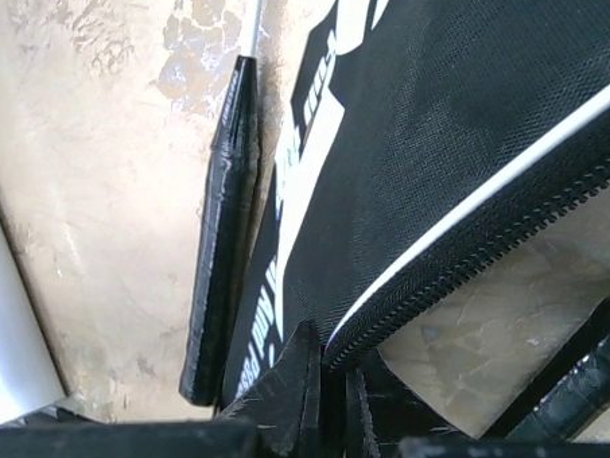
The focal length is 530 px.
In this picture, how far from the camera is the spot at x=218, y=426? 0.034 meters.
What is the depth value of the spot at x=216, y=131? 0.282 meters.
What distance separates the spot at x=167, y=214 from the camera? 0.357 meters.
what depth is the spot at x=595, y=266 at 0.185 meters.
What's the spatial distance between the spot at x=216, y=131 and the spot at x=119, y=66? 0.125 meters.
How far off is the spot at x=595, y=266 from the spot at x=58, y=306? 0.463 meters.
